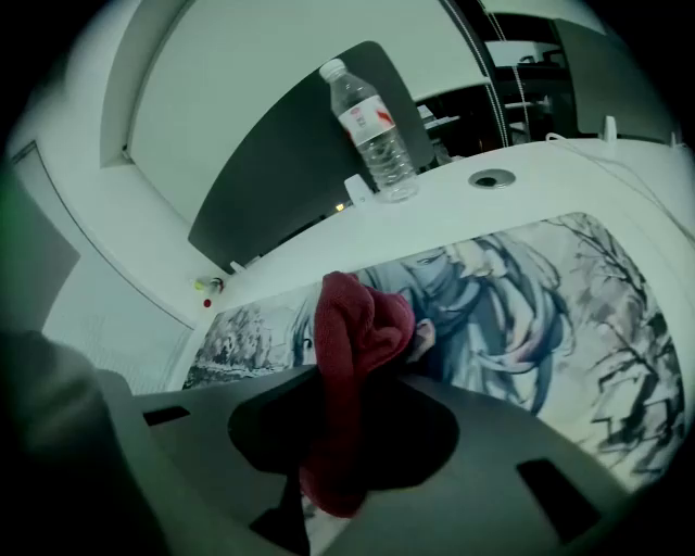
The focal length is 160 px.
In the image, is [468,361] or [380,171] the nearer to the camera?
[468,361]

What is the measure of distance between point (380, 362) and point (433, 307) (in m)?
0.057

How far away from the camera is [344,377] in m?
0.087

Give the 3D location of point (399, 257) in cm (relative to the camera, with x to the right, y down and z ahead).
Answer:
(5.5, -2.3, 16.8)

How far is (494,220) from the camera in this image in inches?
4.87

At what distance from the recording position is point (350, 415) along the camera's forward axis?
0.270 ft

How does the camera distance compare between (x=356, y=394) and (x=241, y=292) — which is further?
(x=241, y=292)

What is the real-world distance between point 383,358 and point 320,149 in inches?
13.19

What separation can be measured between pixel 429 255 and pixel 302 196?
30.2cm

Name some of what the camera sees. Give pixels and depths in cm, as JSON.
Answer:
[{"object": "cloth", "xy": [353, 325], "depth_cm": 9.4}, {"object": "bottle", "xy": [371, 128], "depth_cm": 16.4}]

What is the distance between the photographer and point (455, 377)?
3.09 inches

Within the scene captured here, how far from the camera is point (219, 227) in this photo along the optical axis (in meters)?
0.421

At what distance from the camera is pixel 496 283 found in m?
0.095

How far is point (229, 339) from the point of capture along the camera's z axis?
0.278 meters

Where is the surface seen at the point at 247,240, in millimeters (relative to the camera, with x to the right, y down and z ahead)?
(-307, -122, 453)

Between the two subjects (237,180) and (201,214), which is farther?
(201,214)

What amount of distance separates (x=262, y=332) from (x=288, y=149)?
1.078 feet

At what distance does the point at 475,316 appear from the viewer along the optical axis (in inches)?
3.65
